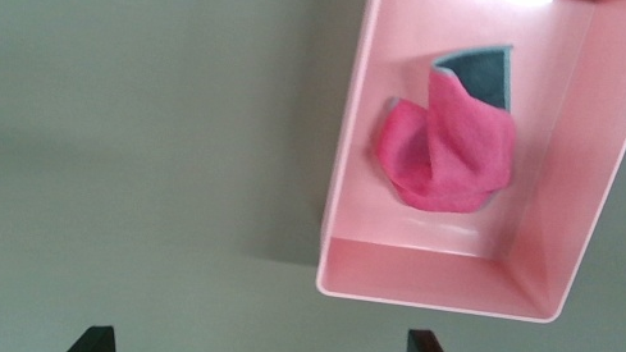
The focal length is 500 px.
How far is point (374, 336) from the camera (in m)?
0.602
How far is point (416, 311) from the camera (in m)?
0.592
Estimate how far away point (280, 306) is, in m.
0.586
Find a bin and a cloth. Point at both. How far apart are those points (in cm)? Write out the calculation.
Bin: at (448, 288), depth ≈ 50.2 cm
Cloth: at (448, 154), depth ≈ 47.1 cm
Offset in the image plane ≈ 13.6 cm
Depth offset = 50.2 - 47.1 = 3.1 cm
Straight-line distance = √(offset in the image plane² + depth offset²) = √(13.6² + 3.1²) = 13.9 cm
